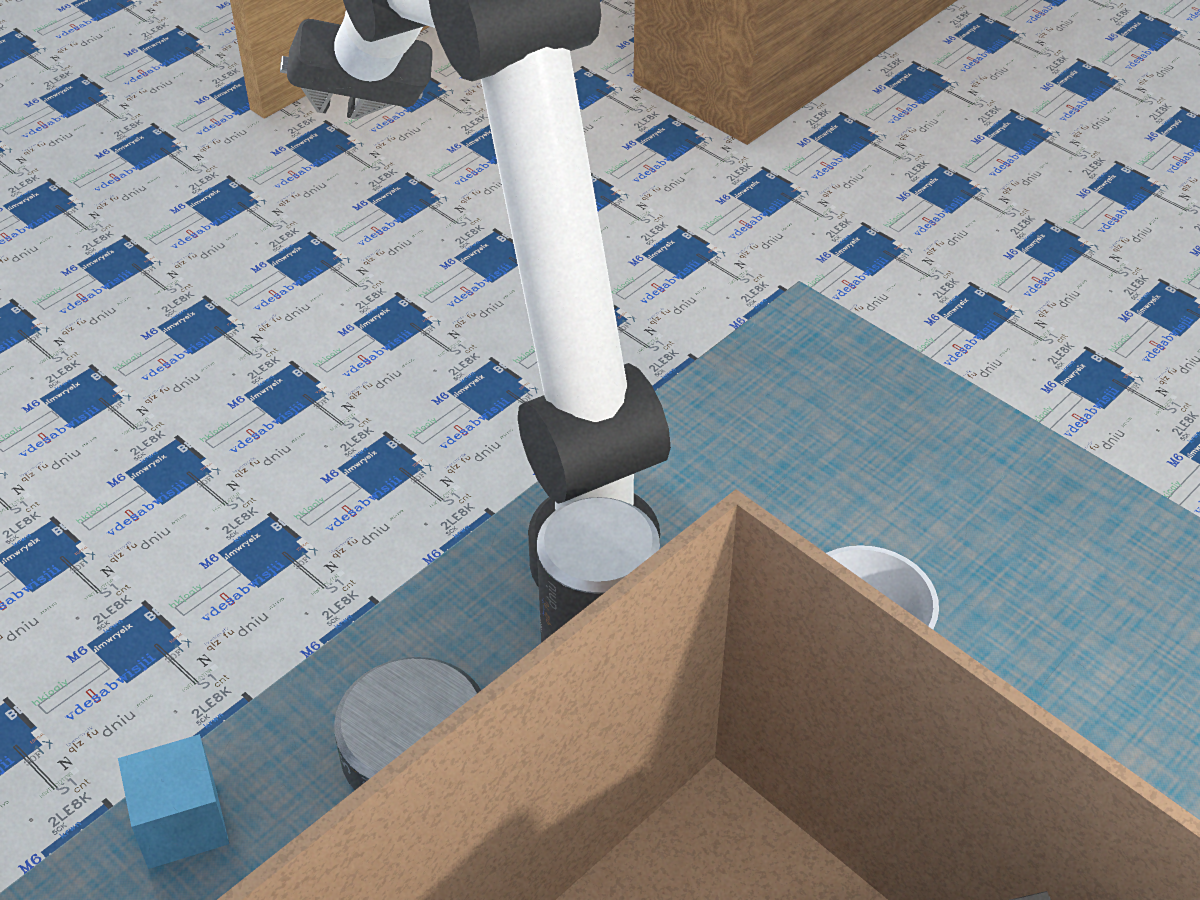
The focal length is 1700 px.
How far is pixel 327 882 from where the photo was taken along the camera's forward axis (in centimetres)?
70.2

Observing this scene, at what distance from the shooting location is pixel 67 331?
6.906 feet

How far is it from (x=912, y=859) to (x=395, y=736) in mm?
283

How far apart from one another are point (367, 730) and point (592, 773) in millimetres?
152

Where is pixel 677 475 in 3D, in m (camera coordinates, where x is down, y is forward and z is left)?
(0.017, 1.103, -0.050)

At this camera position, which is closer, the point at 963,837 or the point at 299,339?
the point at 963,837

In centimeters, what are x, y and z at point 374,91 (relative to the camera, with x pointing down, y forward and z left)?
(-24.0, 114.0, 15.1)

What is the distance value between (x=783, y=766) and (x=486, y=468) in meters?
1.082

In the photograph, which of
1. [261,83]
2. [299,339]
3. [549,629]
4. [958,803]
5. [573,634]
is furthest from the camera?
[261,83]

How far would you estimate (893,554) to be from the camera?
3.065ft

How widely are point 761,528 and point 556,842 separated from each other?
19.8 centimetres

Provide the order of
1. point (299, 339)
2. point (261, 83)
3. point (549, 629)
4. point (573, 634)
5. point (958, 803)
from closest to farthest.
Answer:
point (573, 634)
point (958, 803)
point (549, 629)
point (299, 339)
point (261, 83)

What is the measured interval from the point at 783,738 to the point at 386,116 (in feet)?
5.539

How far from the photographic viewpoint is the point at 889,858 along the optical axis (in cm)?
87.0

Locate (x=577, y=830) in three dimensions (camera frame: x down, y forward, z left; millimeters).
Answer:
(194, 867, 11)

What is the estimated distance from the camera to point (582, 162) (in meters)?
0.872

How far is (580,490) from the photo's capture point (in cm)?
94.6

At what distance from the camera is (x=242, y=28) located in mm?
2295

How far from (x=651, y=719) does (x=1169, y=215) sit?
5.362 ft

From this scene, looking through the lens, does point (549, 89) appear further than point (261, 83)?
No

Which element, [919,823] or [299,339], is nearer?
[919,823]

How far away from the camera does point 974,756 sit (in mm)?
763

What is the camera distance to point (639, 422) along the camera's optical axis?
94.3 centimetres
